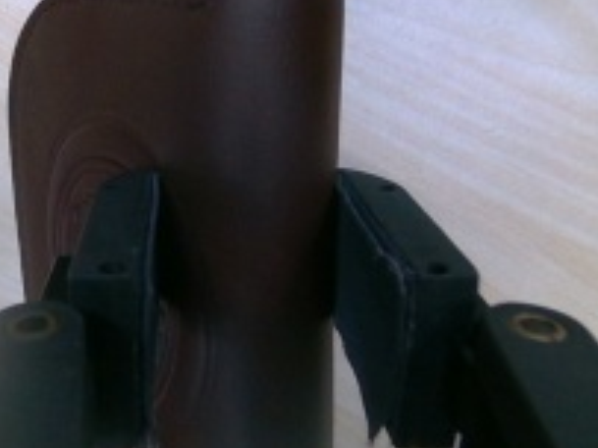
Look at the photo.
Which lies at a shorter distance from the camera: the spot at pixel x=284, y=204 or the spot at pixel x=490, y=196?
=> spot at pixel x=284, y=204
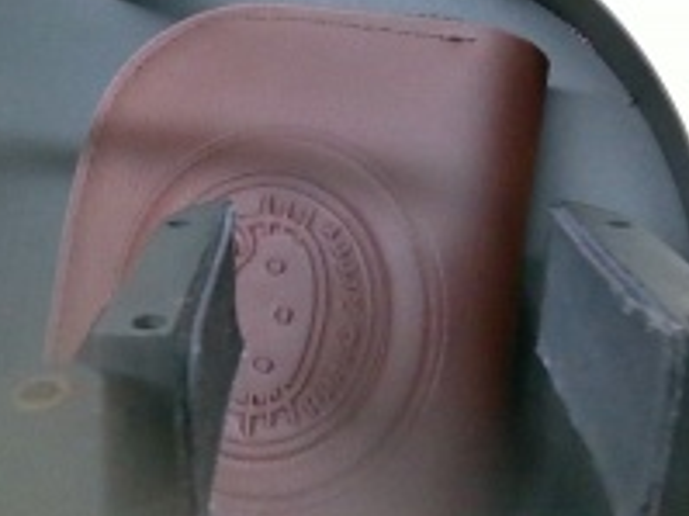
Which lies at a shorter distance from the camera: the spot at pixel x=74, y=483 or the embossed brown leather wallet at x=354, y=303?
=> spot at pixel x=74, y=483
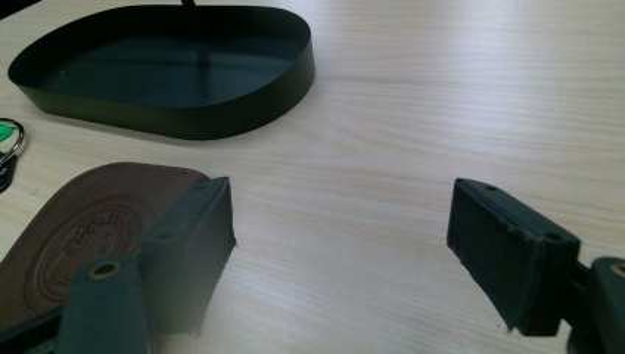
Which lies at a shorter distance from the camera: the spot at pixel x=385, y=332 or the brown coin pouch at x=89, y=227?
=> spot at pixel x=385, y=332
